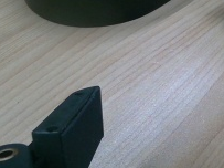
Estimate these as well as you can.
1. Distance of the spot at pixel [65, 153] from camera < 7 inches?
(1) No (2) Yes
2
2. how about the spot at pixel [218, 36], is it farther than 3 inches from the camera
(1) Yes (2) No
1
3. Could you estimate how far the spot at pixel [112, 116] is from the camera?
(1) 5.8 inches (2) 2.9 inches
1
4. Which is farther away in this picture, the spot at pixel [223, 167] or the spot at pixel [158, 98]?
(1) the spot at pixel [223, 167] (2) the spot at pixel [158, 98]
2
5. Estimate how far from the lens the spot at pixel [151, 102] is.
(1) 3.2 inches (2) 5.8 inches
2
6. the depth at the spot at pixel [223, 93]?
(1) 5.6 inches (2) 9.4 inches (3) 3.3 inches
1
